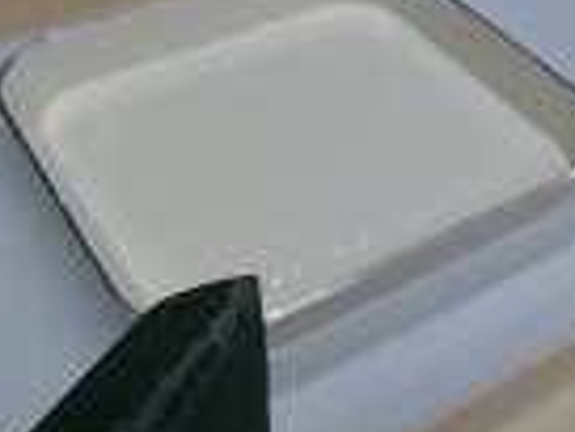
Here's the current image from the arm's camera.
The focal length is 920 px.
Q1. Are the camera and the spot at x=10, y=91 separated by more than 0.18m?
A1. Yep.

Q2. distance camera the spot at x=501, y=14
(Unit: meters) Just the number.
A2. 0.363

Q3. How far away from the viewer does the spot at x=167, y=196 sit (meters)? Just the number.
A3. 0.303

Q4. Between the spot at x=560, y=268 and the spot at x=568, y=52, how much farther out is the latter (meters)? Just the number.
A4. 0.078

Q5. depth from camera for the dish at x=289, y=141
(Unit: meters) Just the number.
A5. 0.317

Q6. Which is at less depth: the spot at x=255, y=23 or the spot at x=82, y=205?
A6. spot at x=82, y=205

Q7. distance the spot at x=82, y=205 and the dish at x=289, y=141
(Unit: meters) Just the number.
A7. 0.068

Q8. Between the spot at x=568, y=52 and the spot at x=10, y=91, how far is it (meters)? Just the number.
A8. 0.195

